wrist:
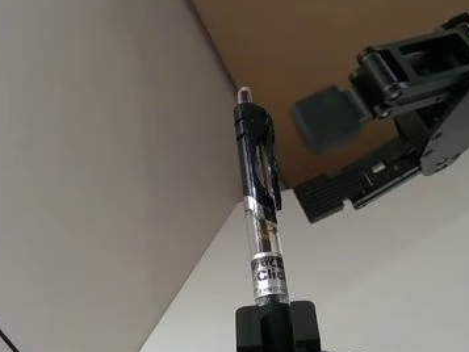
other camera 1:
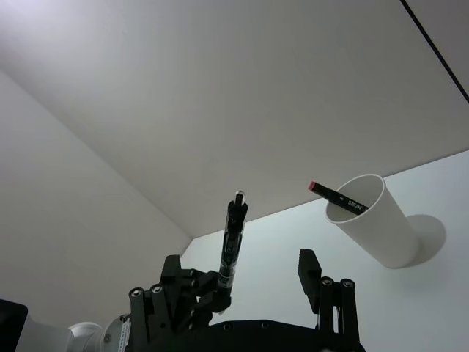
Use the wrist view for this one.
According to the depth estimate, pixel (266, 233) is 17.0 centimeters from the camera.
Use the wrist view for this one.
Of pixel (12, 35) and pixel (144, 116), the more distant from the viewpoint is pixel (144, 116).
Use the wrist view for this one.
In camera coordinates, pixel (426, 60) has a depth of 17.2 centimeters.
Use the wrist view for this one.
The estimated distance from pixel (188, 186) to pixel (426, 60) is 62.1 centimeters.
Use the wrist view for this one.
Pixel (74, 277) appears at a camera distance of 58.3 centimeters.
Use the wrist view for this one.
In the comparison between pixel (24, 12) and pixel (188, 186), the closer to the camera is pixel (24, 12).
